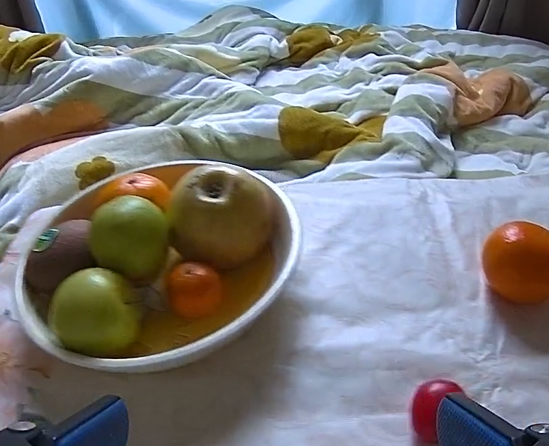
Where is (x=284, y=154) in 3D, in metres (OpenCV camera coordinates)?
(0.015, -0.104, 0.775)

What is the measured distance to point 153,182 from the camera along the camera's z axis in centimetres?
35.5

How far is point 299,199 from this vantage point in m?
0.404

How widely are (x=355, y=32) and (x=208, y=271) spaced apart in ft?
3.502

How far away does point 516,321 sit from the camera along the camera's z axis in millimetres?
290

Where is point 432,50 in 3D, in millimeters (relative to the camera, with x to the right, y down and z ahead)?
(363, -410, 1105)

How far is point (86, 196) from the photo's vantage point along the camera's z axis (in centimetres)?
38.2

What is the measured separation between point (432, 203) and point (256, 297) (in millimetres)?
166

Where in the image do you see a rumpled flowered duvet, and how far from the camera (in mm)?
(215, 102), 898 mm

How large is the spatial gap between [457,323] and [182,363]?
0.545 feet

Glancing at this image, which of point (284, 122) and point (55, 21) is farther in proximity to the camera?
point (55, 21)

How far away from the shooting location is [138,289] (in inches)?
11.70

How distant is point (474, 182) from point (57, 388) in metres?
0.365

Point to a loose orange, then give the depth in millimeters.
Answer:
[522,263], 285 millimeters

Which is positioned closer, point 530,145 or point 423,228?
point 423,228

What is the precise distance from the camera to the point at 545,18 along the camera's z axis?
125.2cm

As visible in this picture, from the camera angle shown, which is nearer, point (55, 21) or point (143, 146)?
point (143, 146)

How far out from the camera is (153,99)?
927mm

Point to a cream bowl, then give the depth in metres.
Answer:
(283, 273), 0.294 metres

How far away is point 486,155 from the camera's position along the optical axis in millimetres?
787
